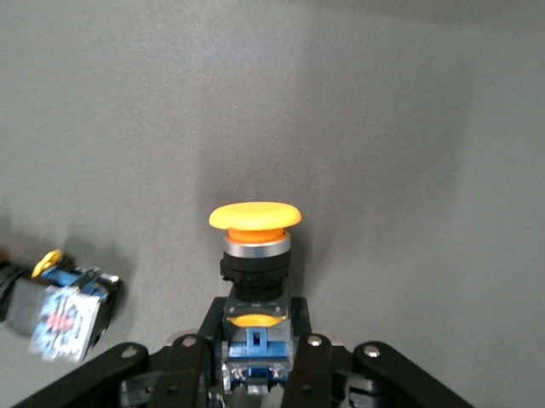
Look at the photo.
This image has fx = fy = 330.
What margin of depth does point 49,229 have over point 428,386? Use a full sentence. Subtracting the depth of point 428,386 from that of point 49,229 gives 3 in.
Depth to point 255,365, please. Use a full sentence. Point 255,365 appears at a camera distance of 5 in.
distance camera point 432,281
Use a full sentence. Point 432,281 appears at a camera distance of 8 in.
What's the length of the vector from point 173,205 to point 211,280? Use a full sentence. The segment joining point 173,205 and point 211,280 has a length of 2 in.
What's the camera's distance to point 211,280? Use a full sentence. The distance between the lens and point 211,280 is 7 in.
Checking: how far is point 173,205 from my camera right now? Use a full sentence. The range from the camera to point 173,205 is 7 in.
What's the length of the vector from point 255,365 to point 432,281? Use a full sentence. A straight line from point 255,365 to point 432,281 would be 5 in long.
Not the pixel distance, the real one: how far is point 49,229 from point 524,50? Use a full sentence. The straight-line distance between point 49,229 and point 524,50 is 11 in.
